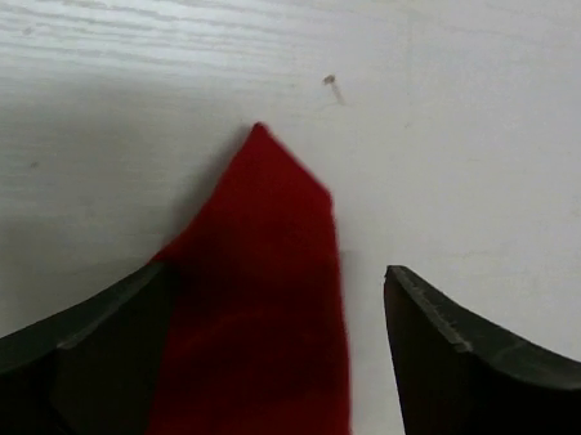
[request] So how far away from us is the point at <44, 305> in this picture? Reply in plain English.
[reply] Its depth is about 14.3 centimetres.
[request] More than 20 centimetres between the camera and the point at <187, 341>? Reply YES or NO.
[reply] NO
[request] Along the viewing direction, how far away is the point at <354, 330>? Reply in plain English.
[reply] About 18.2 centimetres.
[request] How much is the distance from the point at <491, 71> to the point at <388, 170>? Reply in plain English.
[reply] roughly 5.1 centimetres
